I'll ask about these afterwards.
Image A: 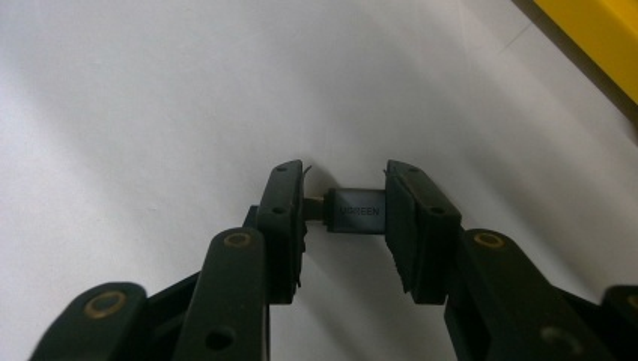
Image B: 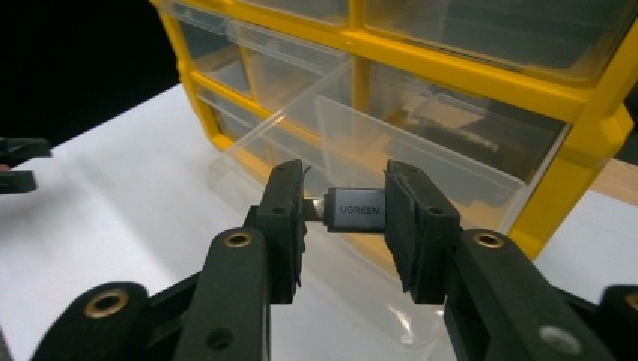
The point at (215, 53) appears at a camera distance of 32.5 cm.
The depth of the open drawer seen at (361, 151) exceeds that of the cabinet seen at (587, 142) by 5.7 cm.
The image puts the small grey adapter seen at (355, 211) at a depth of 9.0 cm.
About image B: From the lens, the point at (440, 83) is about 16.8 cm away.
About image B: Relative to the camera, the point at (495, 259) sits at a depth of 6.4 cm.
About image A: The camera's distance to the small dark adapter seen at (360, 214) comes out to 9.0 cm.
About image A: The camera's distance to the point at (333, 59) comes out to 11.6 cm.
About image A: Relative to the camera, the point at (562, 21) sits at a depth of 10.2 cm.
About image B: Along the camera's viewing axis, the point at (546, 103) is 13.5 cm out.
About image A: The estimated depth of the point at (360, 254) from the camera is 11.0 cm.
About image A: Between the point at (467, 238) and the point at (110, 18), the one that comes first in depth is the point at (467, 238).
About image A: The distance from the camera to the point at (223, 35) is 11.7 cm.
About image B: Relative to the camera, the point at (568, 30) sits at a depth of 12.3 cm.
